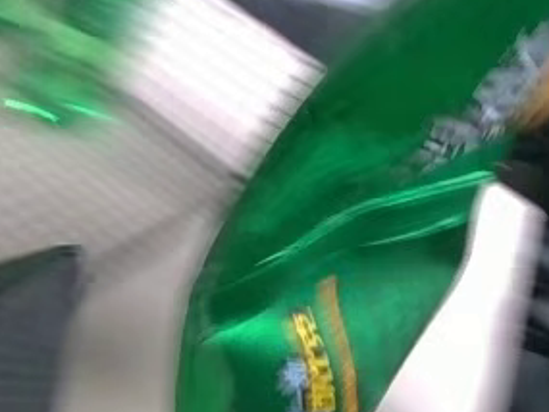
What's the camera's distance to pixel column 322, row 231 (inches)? 5.0
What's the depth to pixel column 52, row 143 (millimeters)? 452
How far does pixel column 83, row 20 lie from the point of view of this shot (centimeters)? 42.6
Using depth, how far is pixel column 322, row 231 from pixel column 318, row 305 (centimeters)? 1.3
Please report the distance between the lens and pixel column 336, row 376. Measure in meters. 0.134
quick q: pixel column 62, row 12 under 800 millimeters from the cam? yep
